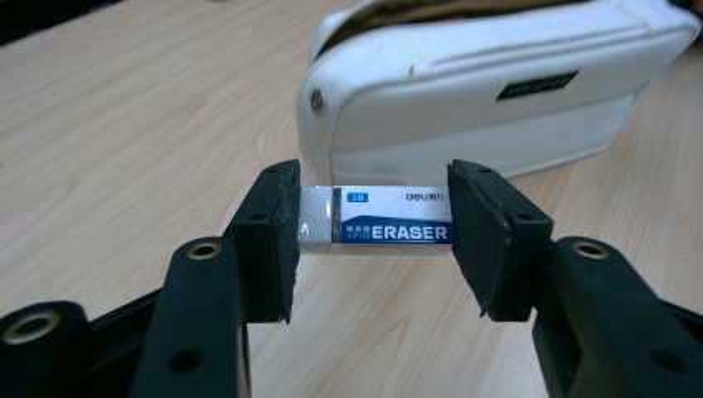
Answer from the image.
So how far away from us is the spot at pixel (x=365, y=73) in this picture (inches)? 5.8
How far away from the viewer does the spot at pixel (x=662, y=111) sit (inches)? 11.2
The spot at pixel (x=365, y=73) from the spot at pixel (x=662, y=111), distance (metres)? 0.278
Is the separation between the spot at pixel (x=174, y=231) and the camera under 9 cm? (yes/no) no
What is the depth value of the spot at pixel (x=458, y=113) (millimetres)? 173
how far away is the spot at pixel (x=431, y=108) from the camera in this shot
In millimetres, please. 164
